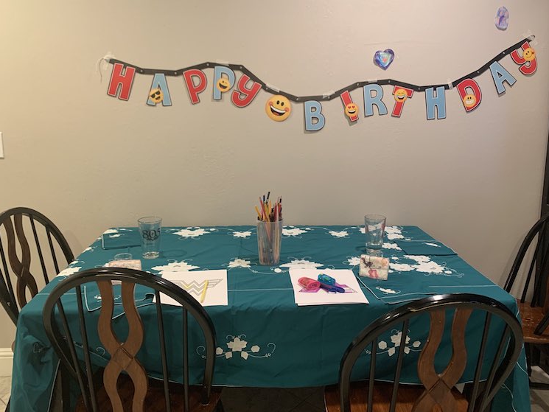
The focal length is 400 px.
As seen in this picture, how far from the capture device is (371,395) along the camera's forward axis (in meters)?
1.03

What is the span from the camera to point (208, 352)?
3.65 feet

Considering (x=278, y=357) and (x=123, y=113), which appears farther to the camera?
(x=123, y=113)

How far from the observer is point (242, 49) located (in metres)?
1.92

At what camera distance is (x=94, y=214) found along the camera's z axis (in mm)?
2044

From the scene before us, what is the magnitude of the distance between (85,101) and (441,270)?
175 centimetres

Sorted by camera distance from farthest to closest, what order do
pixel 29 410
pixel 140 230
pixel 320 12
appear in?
pixel 320 12, pixel 140 230, pixel 29 410

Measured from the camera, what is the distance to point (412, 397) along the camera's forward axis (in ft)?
4.11

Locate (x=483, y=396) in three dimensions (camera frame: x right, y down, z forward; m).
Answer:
(0.55, 0.50, 1.06)

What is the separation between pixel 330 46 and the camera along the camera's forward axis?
1.94m

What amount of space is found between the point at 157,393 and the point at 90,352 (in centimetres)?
25

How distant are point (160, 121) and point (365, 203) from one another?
3.66ft

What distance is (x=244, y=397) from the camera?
1.95 m

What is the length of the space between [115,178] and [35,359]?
40.9 inches

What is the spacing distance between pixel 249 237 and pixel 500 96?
4.70 feet

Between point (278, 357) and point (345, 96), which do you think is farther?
point (345, 96)

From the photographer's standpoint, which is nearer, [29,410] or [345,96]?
[29,410]

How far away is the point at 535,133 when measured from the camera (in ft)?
6.74

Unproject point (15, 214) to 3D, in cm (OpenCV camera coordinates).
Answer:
(-106, 3, 166)

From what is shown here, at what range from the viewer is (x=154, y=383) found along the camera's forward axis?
1312mm

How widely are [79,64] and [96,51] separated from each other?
101 mm

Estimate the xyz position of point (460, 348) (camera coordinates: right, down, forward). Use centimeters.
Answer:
(44, 34, 96)

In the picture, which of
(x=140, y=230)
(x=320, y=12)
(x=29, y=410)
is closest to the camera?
(x=29, y=410)
